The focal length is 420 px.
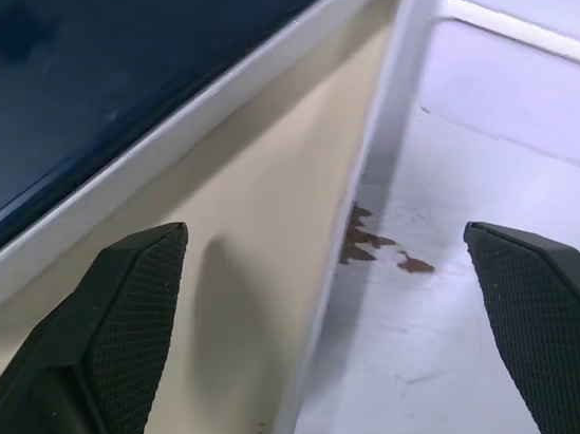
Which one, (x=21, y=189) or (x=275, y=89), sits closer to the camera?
(x=21, y=189)

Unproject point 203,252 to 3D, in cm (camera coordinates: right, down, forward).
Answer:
(-2.4, 1.0, 11.4)

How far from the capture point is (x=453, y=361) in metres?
0.115

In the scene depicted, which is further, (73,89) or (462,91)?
(462,91)

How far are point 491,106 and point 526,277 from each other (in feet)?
0.281

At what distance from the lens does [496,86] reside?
145 millimetres

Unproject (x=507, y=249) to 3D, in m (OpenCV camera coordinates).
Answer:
(0.044, 0.007, 0.084)

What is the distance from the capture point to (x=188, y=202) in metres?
0.116

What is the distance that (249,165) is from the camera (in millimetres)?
122

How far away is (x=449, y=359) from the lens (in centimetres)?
11.5

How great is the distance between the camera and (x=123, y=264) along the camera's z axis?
7.1 cm

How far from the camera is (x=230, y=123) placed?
0.125m

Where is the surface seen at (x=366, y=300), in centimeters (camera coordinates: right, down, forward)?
(2.1, 2.3, 11.7)

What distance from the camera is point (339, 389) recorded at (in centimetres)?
10.8

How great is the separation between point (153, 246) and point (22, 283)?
0.138 feet

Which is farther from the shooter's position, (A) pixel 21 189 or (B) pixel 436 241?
(B) pixel 436 241

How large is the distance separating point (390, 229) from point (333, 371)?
0.143 ft

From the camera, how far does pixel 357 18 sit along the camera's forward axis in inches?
5.54

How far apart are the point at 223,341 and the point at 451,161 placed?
0.293ft

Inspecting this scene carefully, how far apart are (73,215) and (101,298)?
0.120 ft

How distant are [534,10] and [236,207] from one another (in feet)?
0.443
